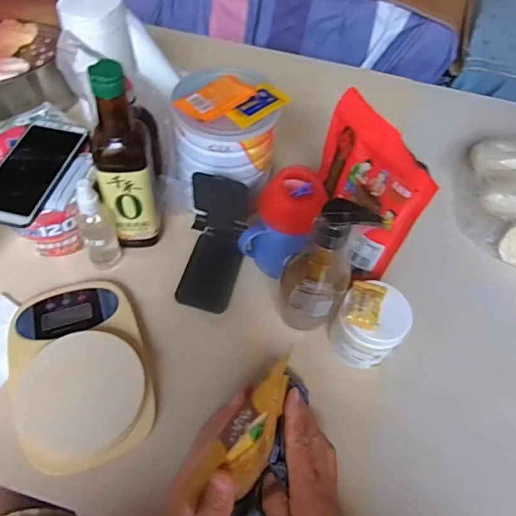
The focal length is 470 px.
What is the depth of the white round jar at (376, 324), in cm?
51.5
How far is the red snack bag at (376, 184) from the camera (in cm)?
52.7
